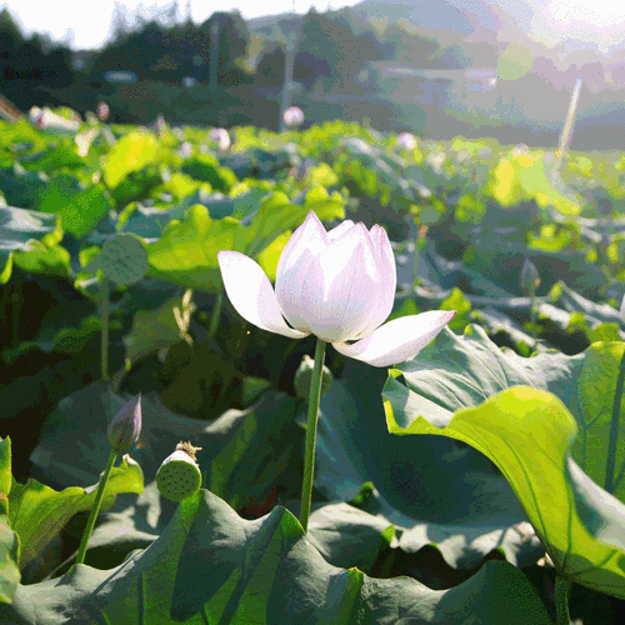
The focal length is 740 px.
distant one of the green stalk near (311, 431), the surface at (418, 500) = the surface at (418, 500)
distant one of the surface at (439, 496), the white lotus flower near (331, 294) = the surface at (439, 496)
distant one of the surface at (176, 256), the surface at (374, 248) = the surface at (176, 256)
